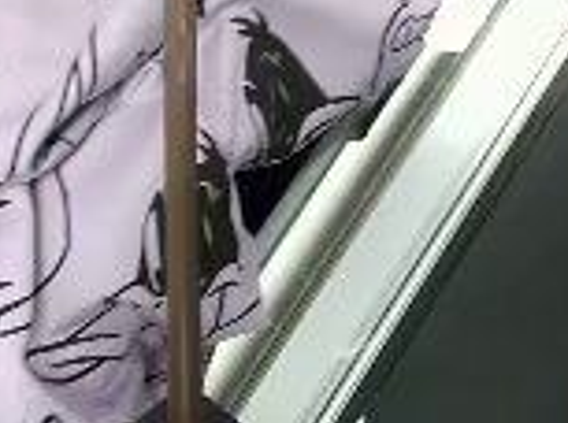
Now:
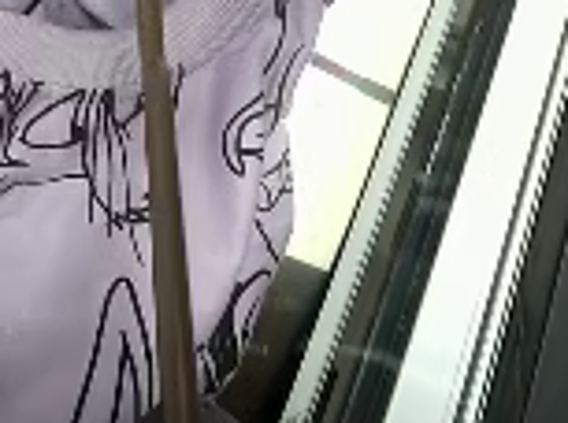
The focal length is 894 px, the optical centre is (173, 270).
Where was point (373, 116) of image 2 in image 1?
out of view
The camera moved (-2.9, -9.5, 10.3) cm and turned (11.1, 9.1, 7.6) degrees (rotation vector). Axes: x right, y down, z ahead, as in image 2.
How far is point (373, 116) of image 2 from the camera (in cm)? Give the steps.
In image 1: out of view, so can't triangulate
Estimated depth ~ 40.0 cm
